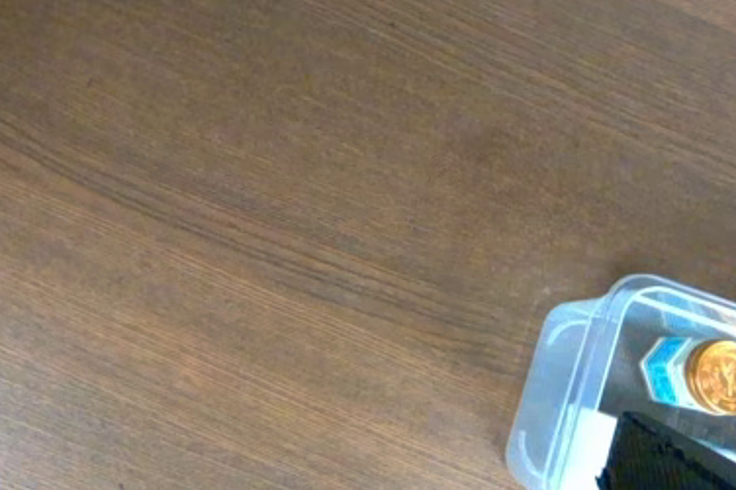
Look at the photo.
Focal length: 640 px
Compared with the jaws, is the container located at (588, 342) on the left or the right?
right
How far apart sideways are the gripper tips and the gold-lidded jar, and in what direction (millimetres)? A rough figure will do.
right by 226
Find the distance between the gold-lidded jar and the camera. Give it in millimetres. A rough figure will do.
340
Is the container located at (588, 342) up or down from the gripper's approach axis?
down
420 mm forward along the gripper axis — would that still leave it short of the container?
no
